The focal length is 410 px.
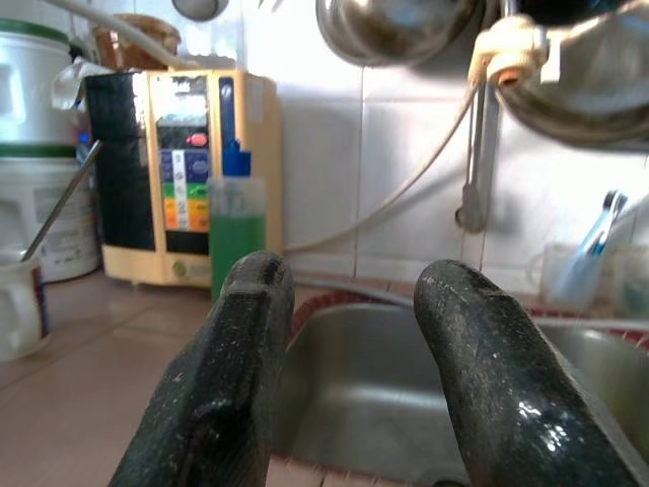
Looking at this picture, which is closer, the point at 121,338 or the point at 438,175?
the point at 121,338

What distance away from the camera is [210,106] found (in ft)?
1.550

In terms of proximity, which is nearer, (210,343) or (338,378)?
(210,343)

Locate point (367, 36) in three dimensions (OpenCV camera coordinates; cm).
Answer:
(4.9, -24.7, 48.8)

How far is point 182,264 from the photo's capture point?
524 mm

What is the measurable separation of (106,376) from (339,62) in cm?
50.6

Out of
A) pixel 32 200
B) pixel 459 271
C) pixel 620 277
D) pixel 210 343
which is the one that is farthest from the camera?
pixel 32 200

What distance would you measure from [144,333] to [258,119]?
11.10 inches

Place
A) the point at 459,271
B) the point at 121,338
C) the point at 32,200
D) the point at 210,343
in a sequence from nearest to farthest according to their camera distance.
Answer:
the point at 210,343 < the point at 459,271 < the point at 121,338 < the point at 32,200

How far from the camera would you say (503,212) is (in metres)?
0.594

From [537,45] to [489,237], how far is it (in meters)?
0.303

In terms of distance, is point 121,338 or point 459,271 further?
point 121,338

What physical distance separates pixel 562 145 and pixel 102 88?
0.609 metres

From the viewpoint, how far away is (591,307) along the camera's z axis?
535mm

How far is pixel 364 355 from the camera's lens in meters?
0.582

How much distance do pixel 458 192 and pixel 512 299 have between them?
556mm

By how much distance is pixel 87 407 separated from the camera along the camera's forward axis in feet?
1.059

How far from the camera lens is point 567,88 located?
1.585 feet

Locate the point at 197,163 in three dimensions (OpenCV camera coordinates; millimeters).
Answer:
(-157, -94, 491)

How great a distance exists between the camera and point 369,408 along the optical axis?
1.877 ft

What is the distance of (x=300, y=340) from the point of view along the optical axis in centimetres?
49.4

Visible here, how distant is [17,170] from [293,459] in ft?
1.762

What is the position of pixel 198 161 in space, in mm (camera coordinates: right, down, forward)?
(-155, -96, 490)
